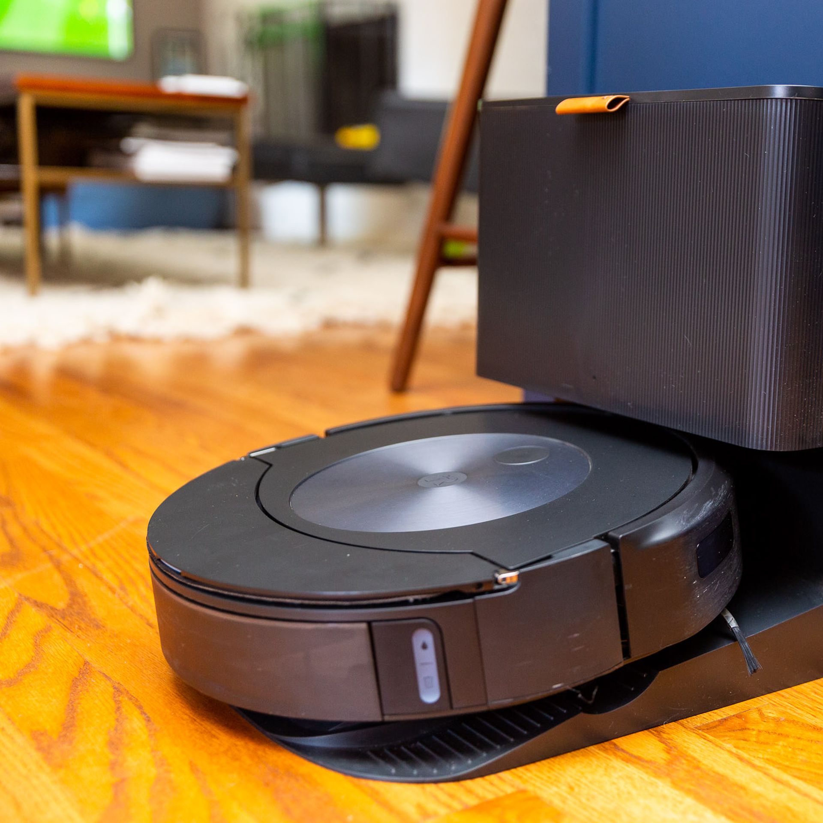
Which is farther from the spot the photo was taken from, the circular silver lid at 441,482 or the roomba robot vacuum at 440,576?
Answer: circular silver lid
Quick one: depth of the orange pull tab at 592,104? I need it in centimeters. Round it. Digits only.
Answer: 100
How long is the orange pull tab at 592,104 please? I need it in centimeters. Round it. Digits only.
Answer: 5
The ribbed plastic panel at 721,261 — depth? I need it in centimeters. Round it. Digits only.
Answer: 95
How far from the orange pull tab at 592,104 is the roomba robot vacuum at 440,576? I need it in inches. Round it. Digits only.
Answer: 13
